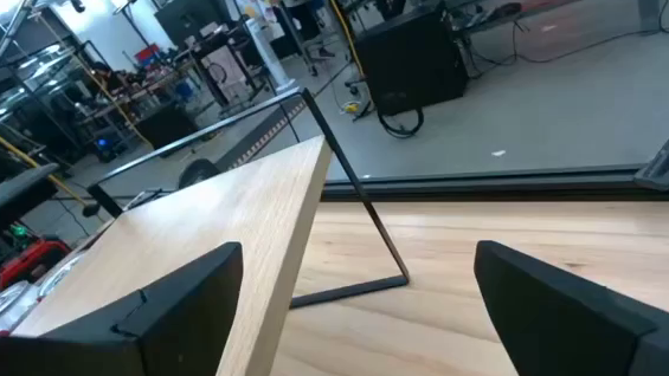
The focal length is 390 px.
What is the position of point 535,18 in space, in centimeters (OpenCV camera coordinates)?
(153.1, -129.3, 293.5)

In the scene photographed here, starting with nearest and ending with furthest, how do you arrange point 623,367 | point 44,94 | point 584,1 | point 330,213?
point 623,367 → point 330,213 → point 584,1 → point 44,94

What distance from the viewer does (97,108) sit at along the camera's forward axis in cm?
391.8

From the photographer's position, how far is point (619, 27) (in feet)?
7.391

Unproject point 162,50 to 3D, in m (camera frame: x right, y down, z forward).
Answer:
(-1.750, -1.405, 3.864)

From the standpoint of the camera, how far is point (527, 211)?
31.3 centimetres

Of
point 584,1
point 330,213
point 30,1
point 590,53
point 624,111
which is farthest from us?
point 30,1

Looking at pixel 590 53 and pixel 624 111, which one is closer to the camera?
pixel 624 111

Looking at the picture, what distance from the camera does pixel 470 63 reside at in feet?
9.153

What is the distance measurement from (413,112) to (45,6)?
350.5cm

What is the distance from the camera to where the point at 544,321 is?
0.079 meters

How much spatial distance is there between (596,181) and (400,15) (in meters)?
2.478

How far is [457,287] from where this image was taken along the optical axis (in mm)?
286

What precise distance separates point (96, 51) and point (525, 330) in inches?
180.62

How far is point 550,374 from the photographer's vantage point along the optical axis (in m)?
0.078

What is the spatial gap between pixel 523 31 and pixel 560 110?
4.141 feet

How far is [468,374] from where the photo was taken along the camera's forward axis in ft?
0.762

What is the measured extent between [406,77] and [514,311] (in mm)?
2586

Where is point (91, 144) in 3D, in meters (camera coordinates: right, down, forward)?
(-2.570, -0.457, 3.989)

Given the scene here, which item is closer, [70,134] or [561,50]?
[561,50]

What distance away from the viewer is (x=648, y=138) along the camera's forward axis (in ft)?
4.897

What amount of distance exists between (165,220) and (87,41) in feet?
14.263

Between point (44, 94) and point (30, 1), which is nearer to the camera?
point (30, 1)
